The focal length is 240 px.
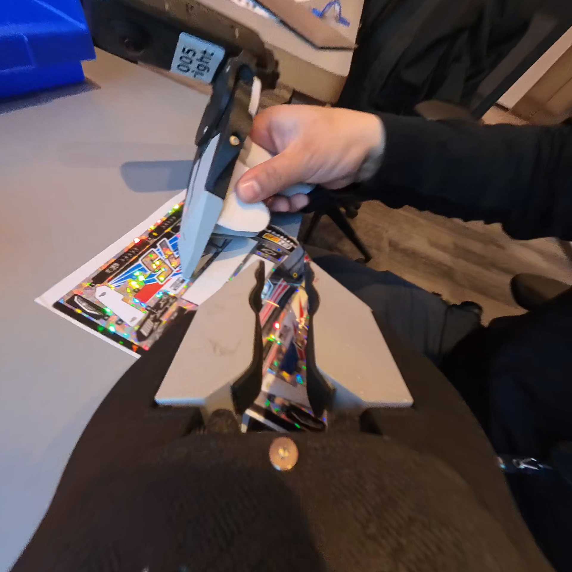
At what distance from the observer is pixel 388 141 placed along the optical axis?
0.204 m

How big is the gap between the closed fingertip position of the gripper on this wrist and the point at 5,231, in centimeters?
19.7

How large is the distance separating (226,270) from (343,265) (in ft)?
0.841

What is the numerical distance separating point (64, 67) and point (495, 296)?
192.5 cm

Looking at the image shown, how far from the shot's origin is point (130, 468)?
0.167 ft

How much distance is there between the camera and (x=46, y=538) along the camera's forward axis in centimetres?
4.2

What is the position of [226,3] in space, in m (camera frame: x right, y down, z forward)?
(-0.079, -0.375, 0.318)

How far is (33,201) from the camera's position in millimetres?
184

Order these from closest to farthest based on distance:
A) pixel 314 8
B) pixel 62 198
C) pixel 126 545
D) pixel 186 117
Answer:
1. pixel 126 545
2. pixel 62 198
3. pixel 186 117
4. pixel 314 8

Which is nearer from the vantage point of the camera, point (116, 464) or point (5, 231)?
point (116, 464)

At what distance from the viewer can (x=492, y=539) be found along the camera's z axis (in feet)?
0.131

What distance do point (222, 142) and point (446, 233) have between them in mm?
1912

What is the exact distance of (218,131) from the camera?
6.42 inches

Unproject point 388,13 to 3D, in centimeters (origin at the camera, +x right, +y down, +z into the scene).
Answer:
(29.0, -77.2, 67.9)

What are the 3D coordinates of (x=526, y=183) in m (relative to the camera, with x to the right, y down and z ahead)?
(0.239, -0.101, 0.239)

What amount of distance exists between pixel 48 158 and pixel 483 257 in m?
2.086

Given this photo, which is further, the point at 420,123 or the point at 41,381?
the point at 420,123

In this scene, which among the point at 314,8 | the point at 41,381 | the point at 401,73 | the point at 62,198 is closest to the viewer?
the point at 41,381

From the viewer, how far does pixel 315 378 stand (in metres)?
0.071

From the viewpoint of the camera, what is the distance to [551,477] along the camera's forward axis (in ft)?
0.585

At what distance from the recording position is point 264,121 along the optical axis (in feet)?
0.642

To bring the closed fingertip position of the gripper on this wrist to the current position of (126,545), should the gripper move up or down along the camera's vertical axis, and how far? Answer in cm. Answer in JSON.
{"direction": "down", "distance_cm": 5.7}

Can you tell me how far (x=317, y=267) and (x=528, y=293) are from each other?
0.423 meters

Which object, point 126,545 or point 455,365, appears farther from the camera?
point 455,365

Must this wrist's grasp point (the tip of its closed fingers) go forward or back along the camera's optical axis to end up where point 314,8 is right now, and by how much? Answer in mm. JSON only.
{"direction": "forward", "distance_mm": 299}

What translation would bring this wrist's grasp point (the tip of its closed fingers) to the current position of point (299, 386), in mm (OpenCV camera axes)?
(10, 86, 18)

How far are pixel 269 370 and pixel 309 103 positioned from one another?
1.336ft
